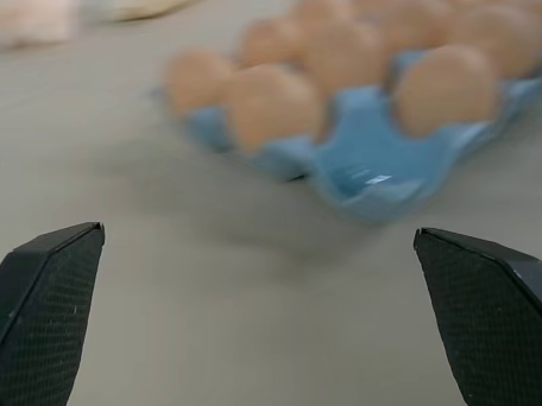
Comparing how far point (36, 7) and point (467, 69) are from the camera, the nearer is point (467, 69).
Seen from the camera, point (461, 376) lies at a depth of 0.085 m.
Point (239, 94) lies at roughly 0.197 m from the camera.
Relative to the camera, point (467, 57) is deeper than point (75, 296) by 0.127 m.
